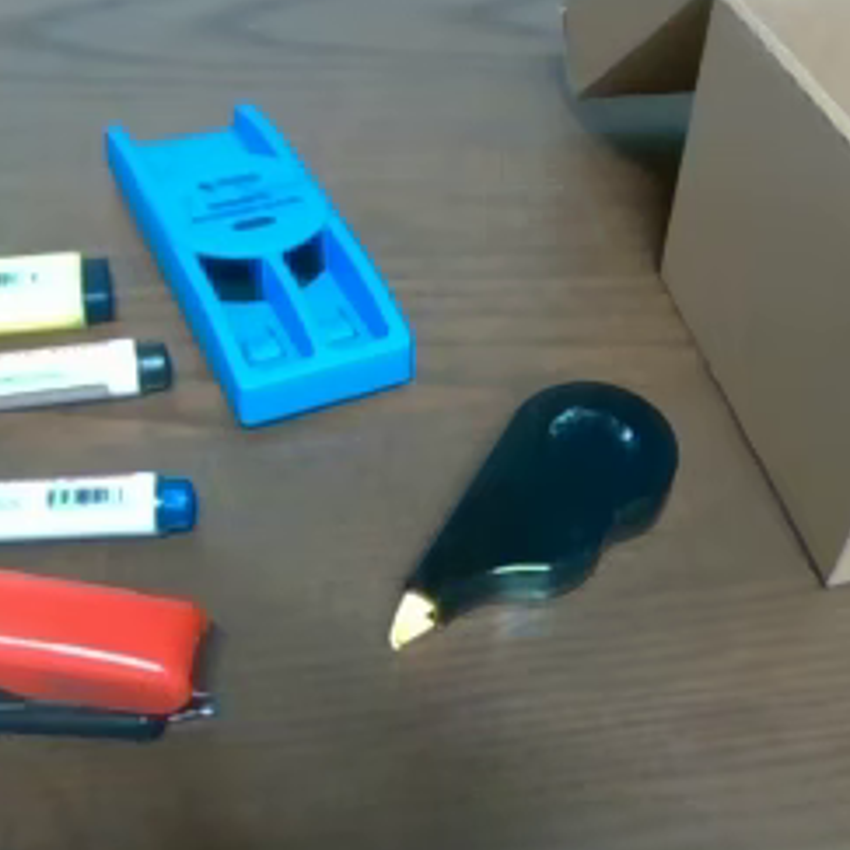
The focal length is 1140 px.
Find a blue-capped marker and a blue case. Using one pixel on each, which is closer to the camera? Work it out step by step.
Blue-capped marker: pixel (141, 501), depth ≈ 28.0 cm
Blue case: pixel (267, 267), depth ≈ 33.4 cm
Comparison: 28.0 < 33.4
Closer: blue-capped marker
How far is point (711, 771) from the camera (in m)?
0.252
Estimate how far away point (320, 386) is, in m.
0.317
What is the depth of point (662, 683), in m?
0.268
